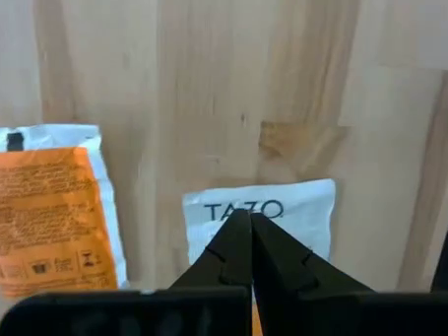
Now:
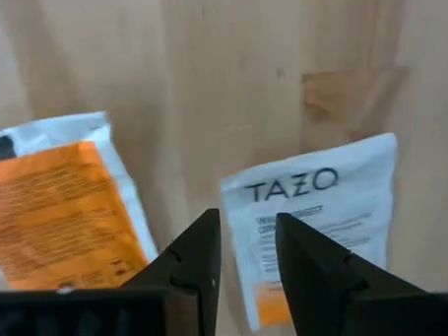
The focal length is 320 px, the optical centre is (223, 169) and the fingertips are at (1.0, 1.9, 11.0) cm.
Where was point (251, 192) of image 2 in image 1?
[209, 211]
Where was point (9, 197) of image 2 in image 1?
[9, 182]
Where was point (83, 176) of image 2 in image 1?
[72, 175]
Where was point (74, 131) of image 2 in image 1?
[73, 137]
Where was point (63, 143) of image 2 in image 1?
[62, 145]
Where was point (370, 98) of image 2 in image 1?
[316, 148]
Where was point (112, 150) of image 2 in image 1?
[100, 157]
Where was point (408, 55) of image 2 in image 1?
[348, 119]
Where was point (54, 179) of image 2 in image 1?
[49, 173]
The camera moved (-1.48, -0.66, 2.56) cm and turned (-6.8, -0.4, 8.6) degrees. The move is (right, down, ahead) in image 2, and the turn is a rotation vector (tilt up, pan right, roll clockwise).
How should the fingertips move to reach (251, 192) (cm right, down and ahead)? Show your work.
Match in image 1: (209, 211)
Lens distortion: small
Without the rotation = (209, 211) rotated by (6.8, 0.4, -8.6) degrees = (215, 174)
Shift in x = 215 - 251 = -36 px
Pixels from centre = 215 - 223 = -8 px
Depth = (focal length · move right - pixels from centre · move ahead) / shift = (320 · (-1.48) - (-8) · 2.56) / (-36) = (-473.6 - (-20.48)) / (-36) = -453.12 / (-36) = 12.6 cm
Right of the camera = (x - centre x) · depth / focal length = (251 - 223) · 12.6 / 320 = 1.1 cm
Down from the camera = (y - centre y) · depth / focal length = (192 - 169) · 12.6 / 320 = 0.9 cm
Offset = (right, down, depth) - fingertips = (1.1, 0.9, 12.6) - (1.0, 1.9, 11.0) = (0.1, -1.0, 1.6) cm
Would closing now pinch that exact spot? no
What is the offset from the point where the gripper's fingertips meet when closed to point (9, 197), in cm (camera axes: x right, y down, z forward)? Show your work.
Match in image 1: (9, 182)
Lens distortion: small
Without the rotation = (9, 182) rotated by (6.8, 0.4, -8.6) degrees = (14, 176)
Shift in y = 176 - 197 = -21 px
Pixels from centre = 176 - 169 = 7 px
Depth = (focal length · move down - pixels from centre · move ahead) / shift = (320 · (-0.66) - 7 · 2.56) / (-21) = (-211.2 - 17.92) / (-21) = -229.12 / (-21) = 10.9 cm
Right of the camera = (x - centre x) · depth / focal length = (9 - 223) · 10.9 / 320 = -7.3 cm
Down from the camera = (y - centre y) · depth / focal length = (197 - 169) · 10.9 / 320 = 1.0 cm
Offset = (right, down, depth) - fingertips = (-7.3, 1.0, 10.9) - (1.0, 1.9, 11.0) = (-8.3, -0.9, -0.1) cm
Would closing now pinch that exact spot? no
